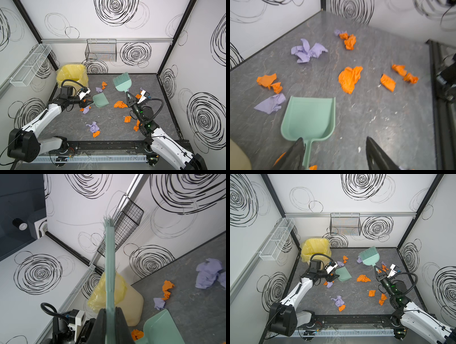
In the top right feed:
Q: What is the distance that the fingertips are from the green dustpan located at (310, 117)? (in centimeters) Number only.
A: 21.2
